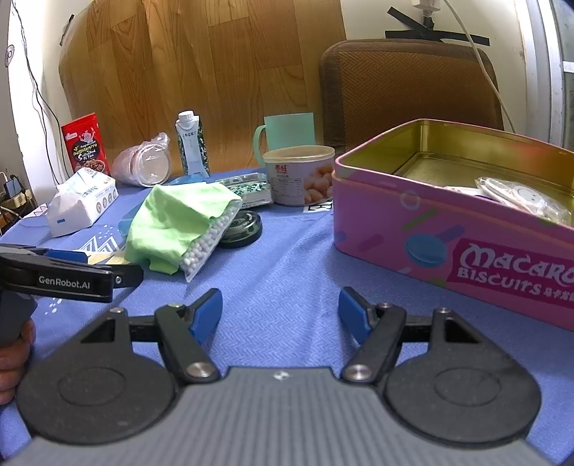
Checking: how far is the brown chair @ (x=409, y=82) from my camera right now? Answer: 37.6 centimeters
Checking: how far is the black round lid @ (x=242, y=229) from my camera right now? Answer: 23.6 centimeters
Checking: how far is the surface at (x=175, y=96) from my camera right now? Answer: 50.5 centimeters
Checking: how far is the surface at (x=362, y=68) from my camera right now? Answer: 38.9 centimeters
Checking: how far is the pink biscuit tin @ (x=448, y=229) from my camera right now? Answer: 13.4 centimeters
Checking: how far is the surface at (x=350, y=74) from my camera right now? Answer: 39.9 centimeters
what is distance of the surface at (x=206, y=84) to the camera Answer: 48.1 centimeters
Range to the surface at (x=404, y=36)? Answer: 35.5 centimeters
